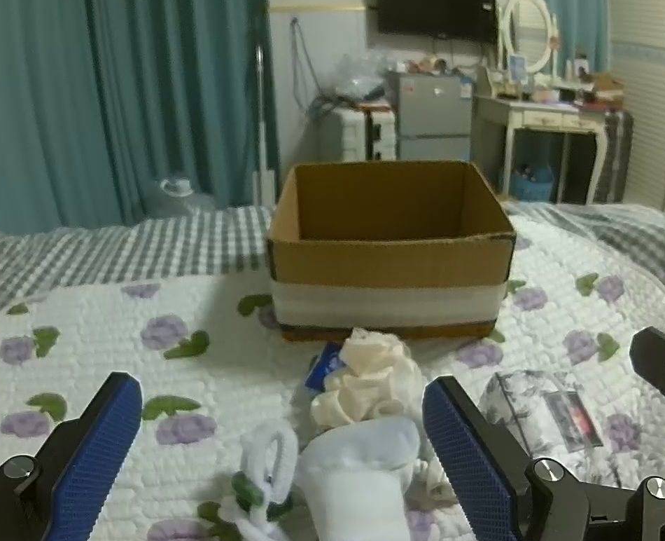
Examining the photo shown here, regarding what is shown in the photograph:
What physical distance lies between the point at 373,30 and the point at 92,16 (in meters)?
1.455

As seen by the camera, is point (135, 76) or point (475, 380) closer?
point (475, 380)

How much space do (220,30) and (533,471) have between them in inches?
92.22

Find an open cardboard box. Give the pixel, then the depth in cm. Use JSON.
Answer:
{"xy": [390, 252], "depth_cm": 35.4}

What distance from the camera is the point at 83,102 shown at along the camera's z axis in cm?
165.8

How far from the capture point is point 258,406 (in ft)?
1.159

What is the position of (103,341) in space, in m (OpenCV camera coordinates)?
(-0.227, 0.072, 0.385)

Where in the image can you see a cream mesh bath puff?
(368, 374)

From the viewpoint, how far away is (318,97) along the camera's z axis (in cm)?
214.5

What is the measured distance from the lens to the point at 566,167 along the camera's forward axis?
2.473m

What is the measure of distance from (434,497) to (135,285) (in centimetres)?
38.1

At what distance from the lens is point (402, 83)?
71.52 inches

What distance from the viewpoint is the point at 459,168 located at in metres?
0.505

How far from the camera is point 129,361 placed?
376 millimetres

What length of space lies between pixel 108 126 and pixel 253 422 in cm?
211.2

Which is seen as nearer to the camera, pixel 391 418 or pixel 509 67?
pixel 391 418

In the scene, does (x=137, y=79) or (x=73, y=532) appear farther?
(x=137, y=79)

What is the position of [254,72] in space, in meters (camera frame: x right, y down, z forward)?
(-0.389, -1.043, 2.084)

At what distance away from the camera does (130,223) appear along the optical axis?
2.184 m
